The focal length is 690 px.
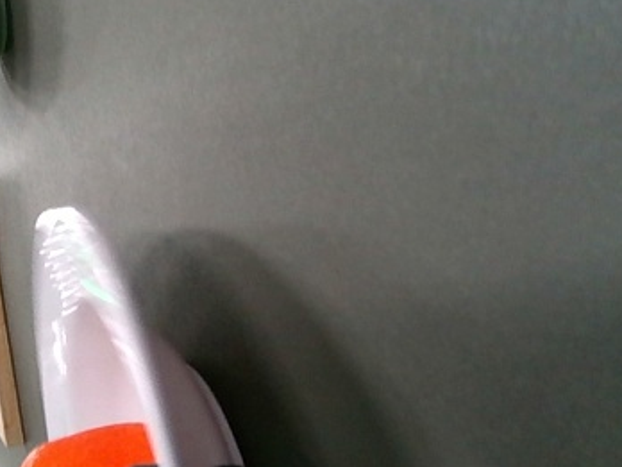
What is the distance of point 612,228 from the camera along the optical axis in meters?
0.101

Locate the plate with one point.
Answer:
[99, 326]

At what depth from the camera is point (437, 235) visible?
12.9 centimetres

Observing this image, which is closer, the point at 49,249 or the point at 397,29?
the point at 397,29

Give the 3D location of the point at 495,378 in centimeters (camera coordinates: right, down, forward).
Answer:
(3.1, 2.5, 12.2)

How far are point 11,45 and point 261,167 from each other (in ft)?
0.962

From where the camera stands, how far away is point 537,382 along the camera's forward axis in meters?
0.115

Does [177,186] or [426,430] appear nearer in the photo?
[426,430]

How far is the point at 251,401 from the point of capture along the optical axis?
196 mm

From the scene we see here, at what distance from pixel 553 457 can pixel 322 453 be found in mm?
68

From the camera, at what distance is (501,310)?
119 millimetres

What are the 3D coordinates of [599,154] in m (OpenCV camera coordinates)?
(0.039, -0.011, 0.102)

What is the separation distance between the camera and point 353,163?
14.6 cm

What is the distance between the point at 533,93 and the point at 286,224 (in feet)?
0.245

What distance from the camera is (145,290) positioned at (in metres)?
0.259

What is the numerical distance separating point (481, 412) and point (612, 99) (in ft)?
0.186

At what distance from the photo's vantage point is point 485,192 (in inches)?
4.68
